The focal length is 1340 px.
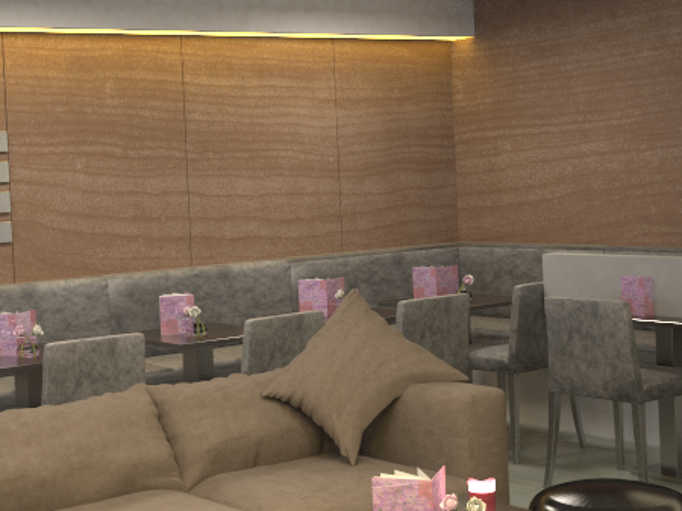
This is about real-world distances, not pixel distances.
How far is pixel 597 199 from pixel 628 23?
2.91 ft

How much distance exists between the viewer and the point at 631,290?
5587 millimetres

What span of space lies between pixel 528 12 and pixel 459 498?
4.08 metres

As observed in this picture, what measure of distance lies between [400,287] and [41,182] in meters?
2.11

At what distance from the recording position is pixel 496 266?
23.9 ft

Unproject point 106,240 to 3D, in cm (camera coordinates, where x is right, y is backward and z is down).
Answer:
(-110, -624, -7)

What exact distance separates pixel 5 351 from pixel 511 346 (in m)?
2.20

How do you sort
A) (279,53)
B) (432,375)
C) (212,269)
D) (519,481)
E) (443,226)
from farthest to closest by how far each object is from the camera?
(443,226)
(279,53)
(212,269)
(519,481)
(432,375)

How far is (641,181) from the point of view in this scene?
674 centimetres

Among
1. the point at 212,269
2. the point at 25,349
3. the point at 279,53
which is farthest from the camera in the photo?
the point at 279,53

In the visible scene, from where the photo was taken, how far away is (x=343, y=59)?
281 inches

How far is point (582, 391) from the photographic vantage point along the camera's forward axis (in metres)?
5.31

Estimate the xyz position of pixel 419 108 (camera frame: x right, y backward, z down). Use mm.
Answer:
(426, -7499, -815)

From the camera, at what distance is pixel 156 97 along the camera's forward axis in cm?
639

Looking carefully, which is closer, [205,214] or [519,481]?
[519,481]

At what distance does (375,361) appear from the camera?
13.8ft

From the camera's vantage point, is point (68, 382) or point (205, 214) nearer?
point (68, 382)

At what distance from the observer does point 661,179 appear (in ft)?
21.8

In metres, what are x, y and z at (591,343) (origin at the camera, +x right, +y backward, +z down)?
(0.94, -5.25, 0.33)

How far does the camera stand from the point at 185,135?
6512 millimetres

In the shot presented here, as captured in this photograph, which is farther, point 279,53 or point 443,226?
point 443,226

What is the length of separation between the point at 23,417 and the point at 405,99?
4153mm

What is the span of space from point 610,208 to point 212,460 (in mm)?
3480
